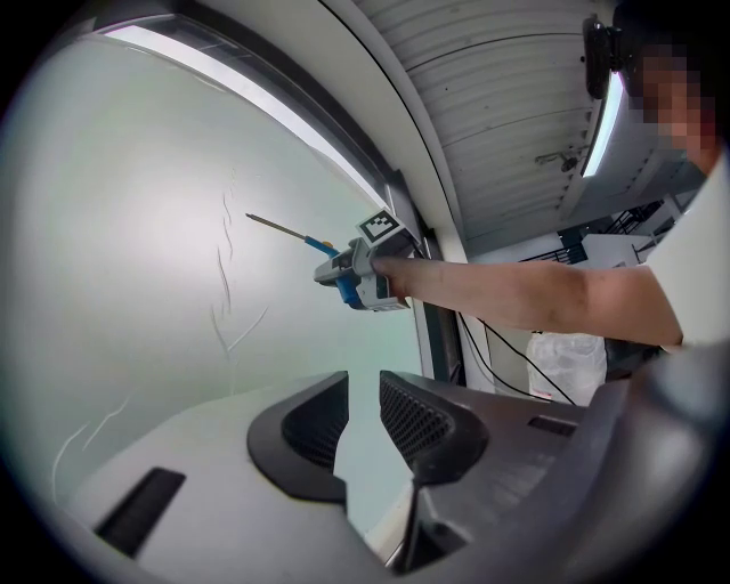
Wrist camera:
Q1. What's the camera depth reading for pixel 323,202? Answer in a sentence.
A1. Pixel 323,202 lies at roughly 18.0 in from the camera.

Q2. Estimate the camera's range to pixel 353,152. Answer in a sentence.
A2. From where the picture was taken, pixel 353,152 is about 35.7 in away.

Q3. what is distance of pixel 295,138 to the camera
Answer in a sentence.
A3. Pixel 295,138 lies at roughly 16.3 in from the camera.

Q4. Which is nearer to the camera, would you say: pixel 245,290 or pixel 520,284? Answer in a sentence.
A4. In this photo, of pixel 245,290 and pixel 520,284, the one closer to the camera is pixel 520,284.

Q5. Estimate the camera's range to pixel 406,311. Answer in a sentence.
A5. The camera is separated from pixel 406,311 by 30.2 in.

